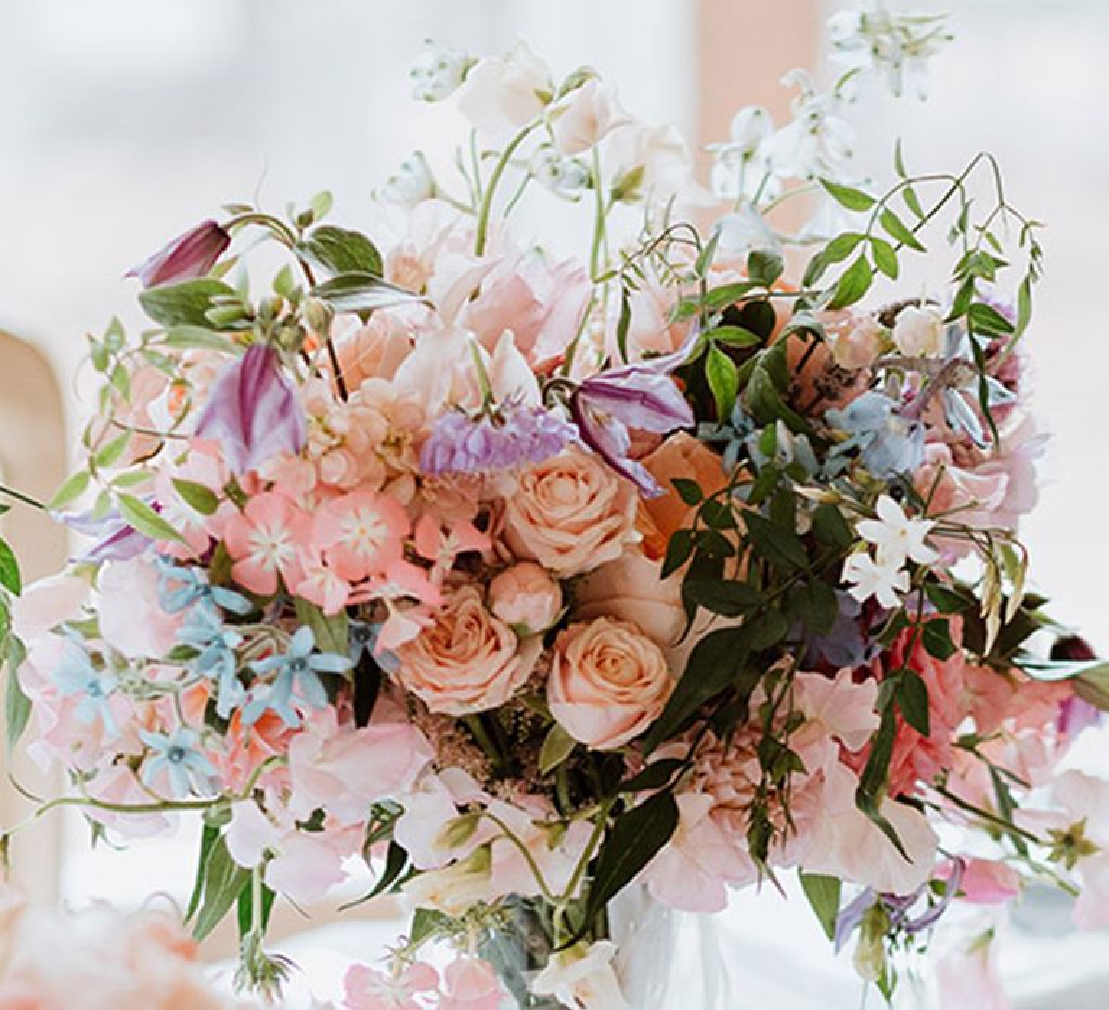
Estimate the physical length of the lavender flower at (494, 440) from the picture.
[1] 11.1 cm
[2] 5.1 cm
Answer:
2
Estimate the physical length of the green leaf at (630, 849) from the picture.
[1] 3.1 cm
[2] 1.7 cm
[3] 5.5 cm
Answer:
3
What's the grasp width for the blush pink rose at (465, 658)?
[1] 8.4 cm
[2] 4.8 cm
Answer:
2
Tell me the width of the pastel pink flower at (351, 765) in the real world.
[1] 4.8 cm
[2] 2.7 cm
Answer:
1
